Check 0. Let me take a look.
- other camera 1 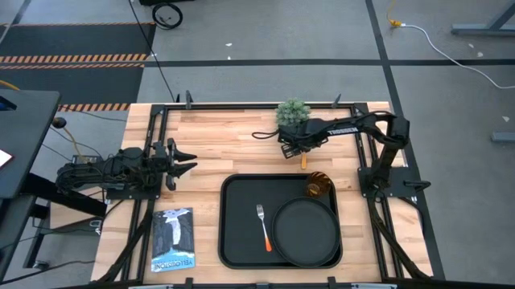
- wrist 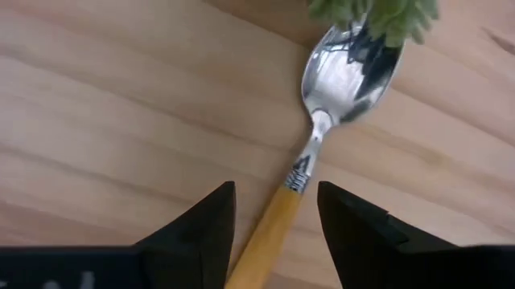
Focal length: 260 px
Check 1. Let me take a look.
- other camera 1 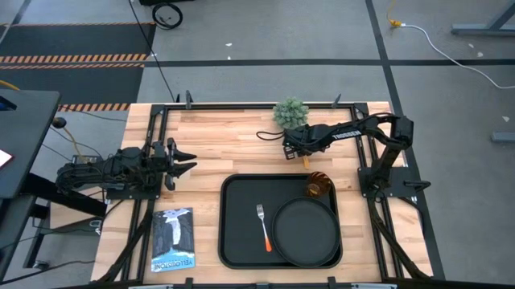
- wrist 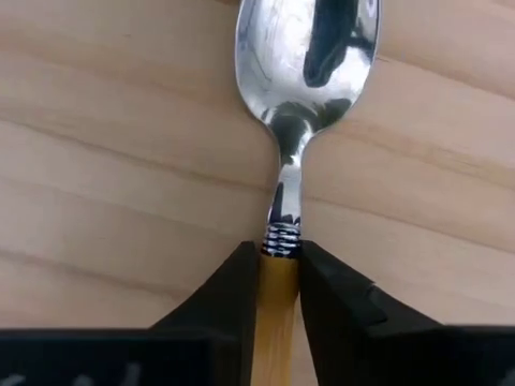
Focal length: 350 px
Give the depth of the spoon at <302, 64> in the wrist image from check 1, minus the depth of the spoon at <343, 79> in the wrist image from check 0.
-34 millimeters
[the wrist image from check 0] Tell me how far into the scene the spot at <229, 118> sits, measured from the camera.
~130 millimeters
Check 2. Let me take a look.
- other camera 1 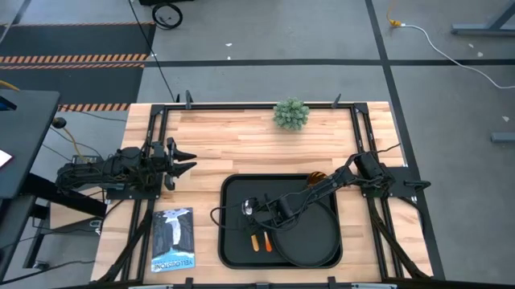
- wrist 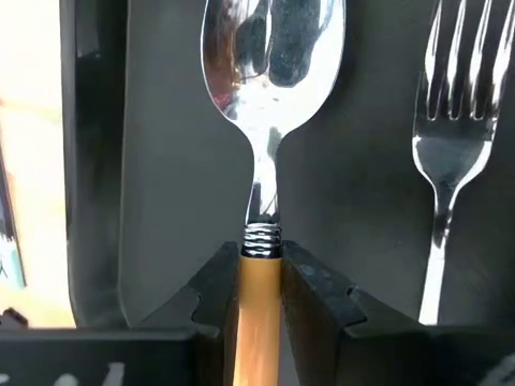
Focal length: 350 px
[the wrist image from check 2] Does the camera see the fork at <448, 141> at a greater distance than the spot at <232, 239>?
No
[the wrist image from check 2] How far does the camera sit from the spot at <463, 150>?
~113 millimeters
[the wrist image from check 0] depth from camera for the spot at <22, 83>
~114 millimeters
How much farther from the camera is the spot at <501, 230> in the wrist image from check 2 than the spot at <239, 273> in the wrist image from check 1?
35 millimeters
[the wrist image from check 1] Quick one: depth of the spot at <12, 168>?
~101 millimeters
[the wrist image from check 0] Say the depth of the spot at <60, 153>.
~119 millimeters
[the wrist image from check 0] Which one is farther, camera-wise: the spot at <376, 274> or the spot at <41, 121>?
The spot at <41, 121>
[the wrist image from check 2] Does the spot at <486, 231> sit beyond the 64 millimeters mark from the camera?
Yes
